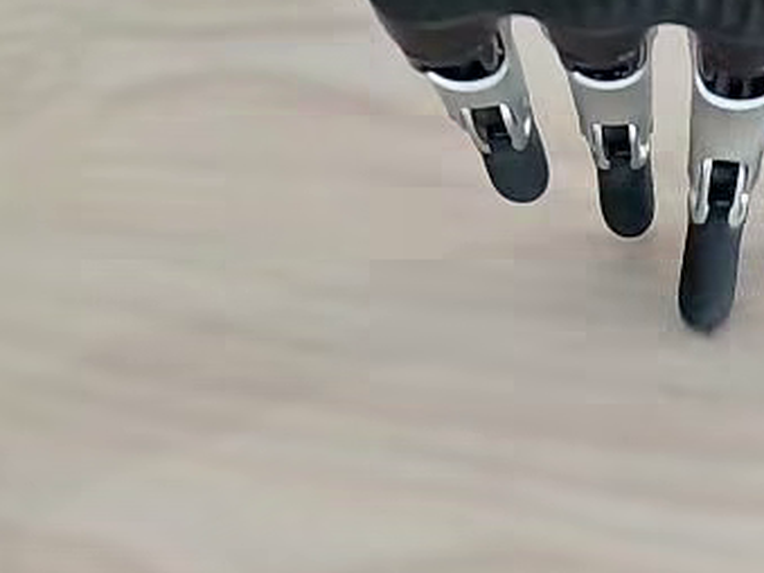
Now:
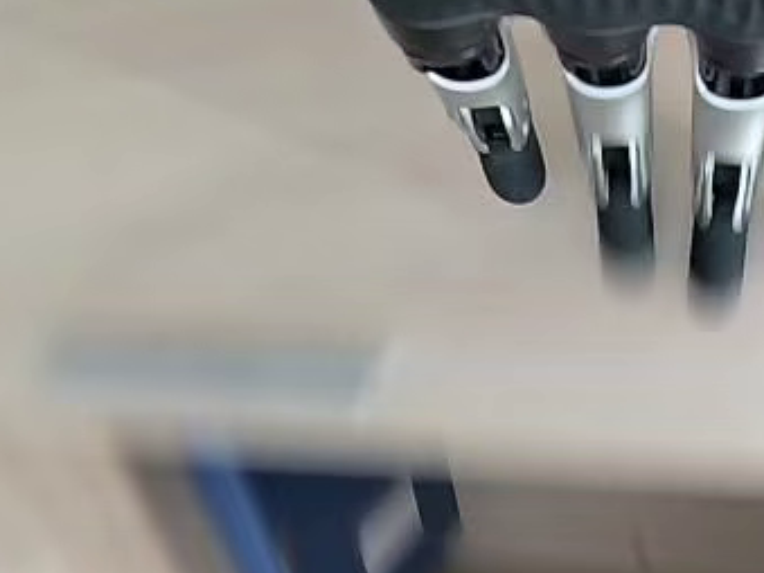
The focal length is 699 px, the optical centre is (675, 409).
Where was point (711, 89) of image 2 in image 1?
on the gripper
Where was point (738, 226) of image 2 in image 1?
on the gripper
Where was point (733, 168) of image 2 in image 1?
on the gripper
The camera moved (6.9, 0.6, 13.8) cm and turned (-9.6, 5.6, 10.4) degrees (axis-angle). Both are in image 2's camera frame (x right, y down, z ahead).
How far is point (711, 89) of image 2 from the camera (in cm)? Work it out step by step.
Match in image 1: it moves with the camera, so can't triangulate
Estimated depth ≈ 11.8 cm
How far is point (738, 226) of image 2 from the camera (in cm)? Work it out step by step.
Match in image 1: it moves with the camera, so can't triangulate
Estimated depth ≈ 15.2 cm
